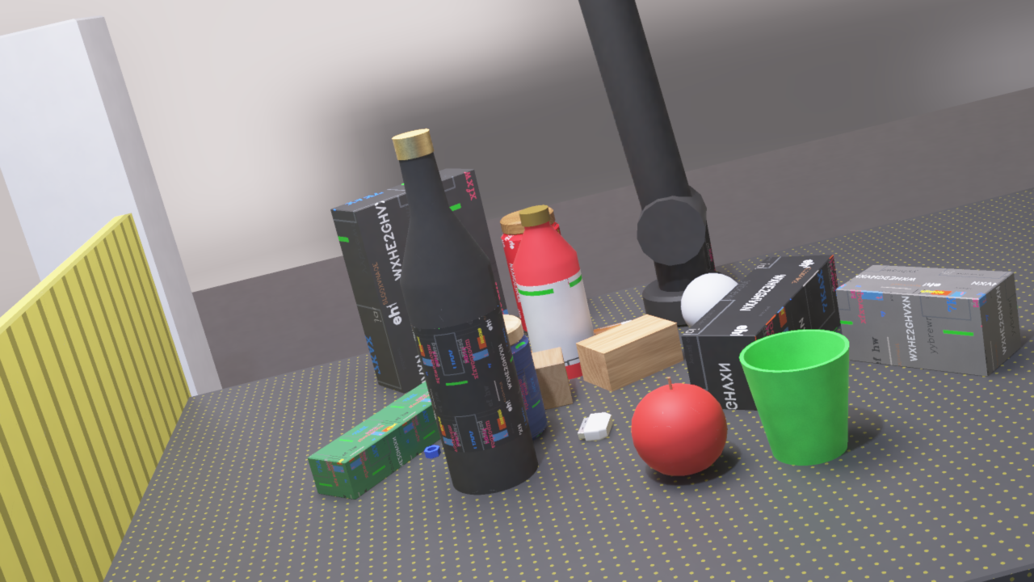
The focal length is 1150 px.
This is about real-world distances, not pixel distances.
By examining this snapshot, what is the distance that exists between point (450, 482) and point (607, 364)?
202mm

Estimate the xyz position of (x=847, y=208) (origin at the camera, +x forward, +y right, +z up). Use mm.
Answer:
(4470, 1287, 322)

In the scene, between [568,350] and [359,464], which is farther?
[568,350]

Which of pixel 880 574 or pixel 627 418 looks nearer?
pixel 880 574

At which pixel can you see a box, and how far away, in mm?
(758, 316), 1011 mm

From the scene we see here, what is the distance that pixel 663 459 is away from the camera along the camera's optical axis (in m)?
0.885

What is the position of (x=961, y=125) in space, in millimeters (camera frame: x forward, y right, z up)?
(5357, 2074, 770)

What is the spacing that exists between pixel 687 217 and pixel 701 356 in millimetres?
238

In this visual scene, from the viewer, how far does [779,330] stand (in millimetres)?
1014

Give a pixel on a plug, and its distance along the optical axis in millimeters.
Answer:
(595, 427), 1011 millimeters

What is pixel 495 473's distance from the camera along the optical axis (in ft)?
3.124

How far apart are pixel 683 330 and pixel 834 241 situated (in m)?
0.295

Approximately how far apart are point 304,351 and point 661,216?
10.540 ft

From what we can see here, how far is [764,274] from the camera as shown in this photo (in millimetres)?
1118

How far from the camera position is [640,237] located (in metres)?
1.217

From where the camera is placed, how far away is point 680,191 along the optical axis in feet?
3.985

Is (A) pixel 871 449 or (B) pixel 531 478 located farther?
(B) pixel 531 478

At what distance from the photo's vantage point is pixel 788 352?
3.032 feet

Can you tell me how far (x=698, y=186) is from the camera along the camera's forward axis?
5.371 metres
